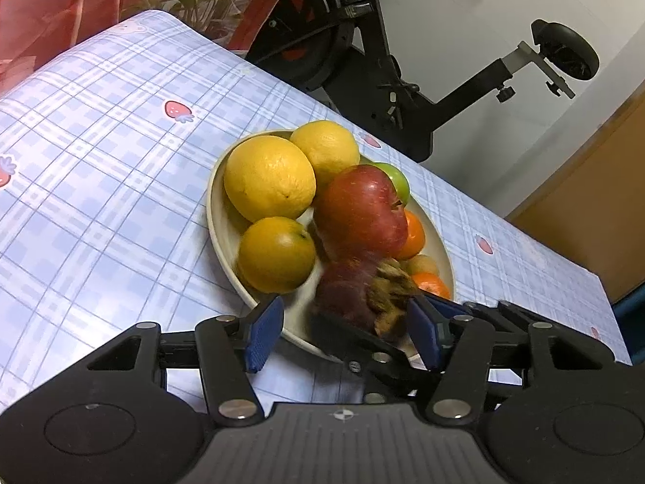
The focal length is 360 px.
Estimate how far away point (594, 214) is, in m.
0.59
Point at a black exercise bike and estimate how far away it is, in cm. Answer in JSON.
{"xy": [303, 44], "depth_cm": 104.5}
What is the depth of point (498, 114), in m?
1.14
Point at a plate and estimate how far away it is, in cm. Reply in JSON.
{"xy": [227, 224], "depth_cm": 20.5}
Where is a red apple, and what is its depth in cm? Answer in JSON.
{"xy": [357, 213], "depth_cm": 21.4}
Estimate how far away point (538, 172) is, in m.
1.07
